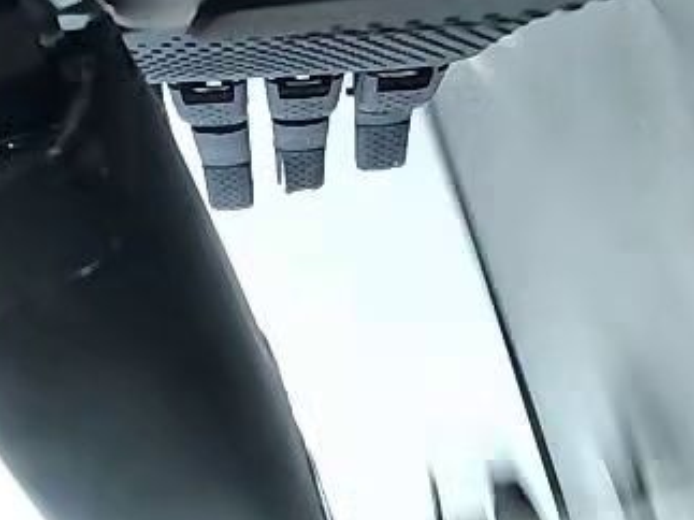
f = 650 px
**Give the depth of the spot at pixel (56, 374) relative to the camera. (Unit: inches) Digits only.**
2.5

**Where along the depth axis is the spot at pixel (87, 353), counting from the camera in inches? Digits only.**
2.5

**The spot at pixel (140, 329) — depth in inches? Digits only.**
2.6

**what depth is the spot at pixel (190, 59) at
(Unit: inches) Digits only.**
2.9

